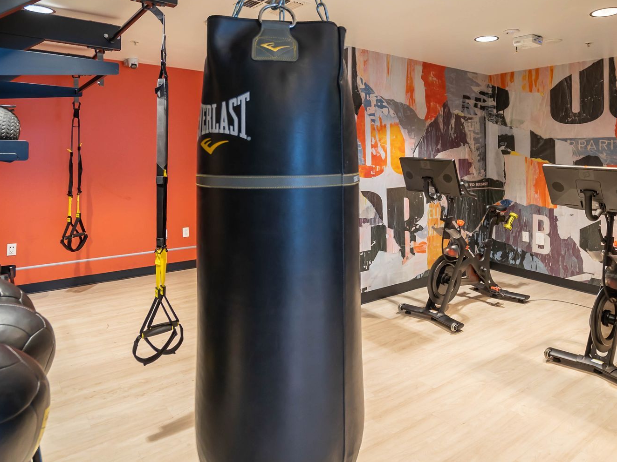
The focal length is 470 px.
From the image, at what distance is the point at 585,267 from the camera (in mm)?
4889

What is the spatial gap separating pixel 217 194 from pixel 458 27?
331 centimetres

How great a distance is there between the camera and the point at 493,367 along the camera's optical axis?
3185mm

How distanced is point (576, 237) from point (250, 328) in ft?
16.6

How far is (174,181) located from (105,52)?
172cm

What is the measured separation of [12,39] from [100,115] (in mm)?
3008

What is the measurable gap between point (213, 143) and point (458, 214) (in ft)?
16.6

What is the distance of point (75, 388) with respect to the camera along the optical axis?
10.1 ft

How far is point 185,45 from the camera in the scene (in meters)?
4.49

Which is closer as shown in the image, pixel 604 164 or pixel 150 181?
pixel 604 164

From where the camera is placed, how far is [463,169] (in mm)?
5591

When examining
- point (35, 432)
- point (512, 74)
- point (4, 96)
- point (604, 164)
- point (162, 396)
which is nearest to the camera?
point (35, 432)

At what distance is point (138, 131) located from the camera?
5740mm

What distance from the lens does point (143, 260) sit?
234 inches

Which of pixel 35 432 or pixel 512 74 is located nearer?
pixel 35 432

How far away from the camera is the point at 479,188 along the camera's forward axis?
5.80m

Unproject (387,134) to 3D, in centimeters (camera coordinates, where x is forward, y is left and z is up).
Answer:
(480, -83, 99)

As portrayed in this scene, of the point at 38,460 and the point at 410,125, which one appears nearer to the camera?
the point at 38,460

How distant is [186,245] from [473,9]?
450cm

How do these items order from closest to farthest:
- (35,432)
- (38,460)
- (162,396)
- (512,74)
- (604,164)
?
(35,432) → (38,460) → (162,396) → (604,164) → (512,74)

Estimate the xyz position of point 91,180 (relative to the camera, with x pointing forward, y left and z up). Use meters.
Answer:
(5.47, 2.42, 0.56)

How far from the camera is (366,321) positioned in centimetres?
416

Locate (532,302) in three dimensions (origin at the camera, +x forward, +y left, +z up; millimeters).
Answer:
(4630, -2303, -731)
